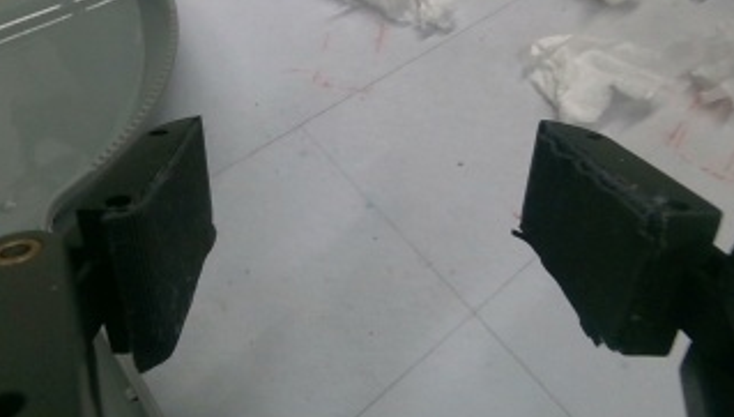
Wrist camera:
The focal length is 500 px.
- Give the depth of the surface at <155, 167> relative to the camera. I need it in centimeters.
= 8.5
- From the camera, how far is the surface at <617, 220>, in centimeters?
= 8.5
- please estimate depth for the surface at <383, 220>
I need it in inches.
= 7.0
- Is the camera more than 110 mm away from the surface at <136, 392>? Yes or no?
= yes
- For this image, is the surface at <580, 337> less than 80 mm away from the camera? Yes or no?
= no
